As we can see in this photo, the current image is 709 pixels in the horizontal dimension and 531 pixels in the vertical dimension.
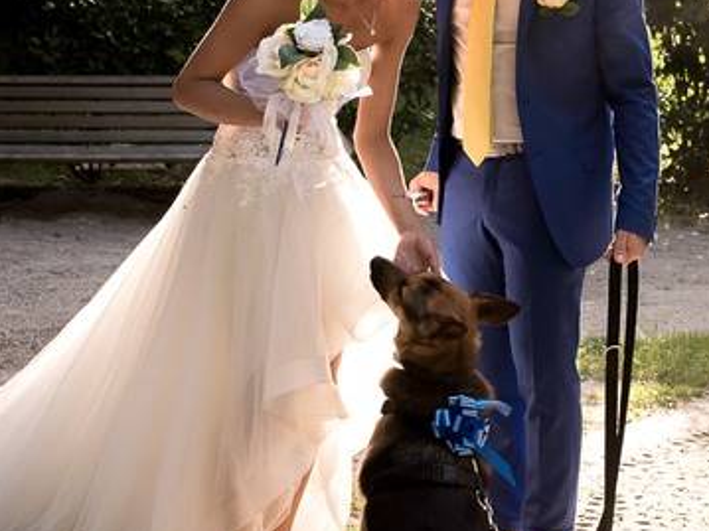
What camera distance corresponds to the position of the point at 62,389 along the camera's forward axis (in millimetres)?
4942

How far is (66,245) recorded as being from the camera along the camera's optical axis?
1074 cm

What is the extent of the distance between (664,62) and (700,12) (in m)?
0.54

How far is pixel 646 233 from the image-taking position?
4.42 metres

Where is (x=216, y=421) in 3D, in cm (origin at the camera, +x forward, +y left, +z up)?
(455, 38, -43)

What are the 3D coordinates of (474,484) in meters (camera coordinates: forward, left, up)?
(3.91, -0.29, -0.53)

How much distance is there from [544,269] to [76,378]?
4.78 ft

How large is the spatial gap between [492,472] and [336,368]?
651 millimetres

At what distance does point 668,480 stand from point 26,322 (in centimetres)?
395

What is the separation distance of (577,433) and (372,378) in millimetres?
646

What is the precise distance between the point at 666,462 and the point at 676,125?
6.46m

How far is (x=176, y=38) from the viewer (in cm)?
1296

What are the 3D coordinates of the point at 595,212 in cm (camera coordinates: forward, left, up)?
(451, -68, 15)

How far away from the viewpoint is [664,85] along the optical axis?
12.4 m

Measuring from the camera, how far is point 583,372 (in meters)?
7.39

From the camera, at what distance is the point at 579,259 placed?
452cm

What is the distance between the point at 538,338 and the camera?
15.1 feet

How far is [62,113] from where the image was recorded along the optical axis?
11.9 m
